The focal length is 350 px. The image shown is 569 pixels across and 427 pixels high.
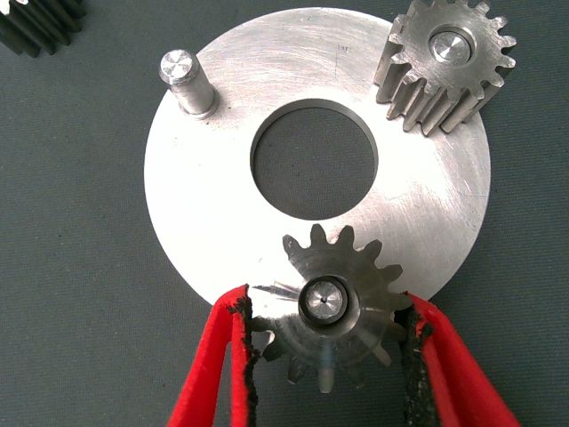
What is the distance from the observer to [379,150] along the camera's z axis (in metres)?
0.13

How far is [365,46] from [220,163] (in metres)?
0.08

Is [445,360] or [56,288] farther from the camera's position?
[56,288]

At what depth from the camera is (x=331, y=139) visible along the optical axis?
5.65 inches

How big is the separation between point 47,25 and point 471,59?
168 millimetres

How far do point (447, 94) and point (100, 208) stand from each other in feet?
0.45

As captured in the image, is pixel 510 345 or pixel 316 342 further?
pixel 510 345

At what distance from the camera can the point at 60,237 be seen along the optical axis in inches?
5.56

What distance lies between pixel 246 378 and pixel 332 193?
0.09 m

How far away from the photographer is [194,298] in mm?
135

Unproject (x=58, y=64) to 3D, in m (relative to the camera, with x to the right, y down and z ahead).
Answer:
(-0.105, -0.069, 0.154)

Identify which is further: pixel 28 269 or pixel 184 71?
pixel 28 269

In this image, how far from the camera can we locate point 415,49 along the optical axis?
0.11 m

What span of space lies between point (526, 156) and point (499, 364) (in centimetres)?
8.3

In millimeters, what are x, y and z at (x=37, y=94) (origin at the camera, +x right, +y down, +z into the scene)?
(-112, -54, 152)

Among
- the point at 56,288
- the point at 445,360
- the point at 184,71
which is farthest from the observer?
the point at 56,288

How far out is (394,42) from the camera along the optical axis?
0.365 feet

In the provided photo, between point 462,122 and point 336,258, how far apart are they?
0.09 m

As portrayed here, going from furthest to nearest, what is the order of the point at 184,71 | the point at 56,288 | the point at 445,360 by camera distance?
the point at 56,288, the point at 184,71, the point at 445,360

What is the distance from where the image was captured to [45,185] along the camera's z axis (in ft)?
0.47

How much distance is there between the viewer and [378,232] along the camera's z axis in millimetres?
130

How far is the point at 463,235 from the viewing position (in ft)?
0.42

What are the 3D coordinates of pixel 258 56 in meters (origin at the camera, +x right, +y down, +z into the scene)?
(-0.013, -0.066, 0.142)
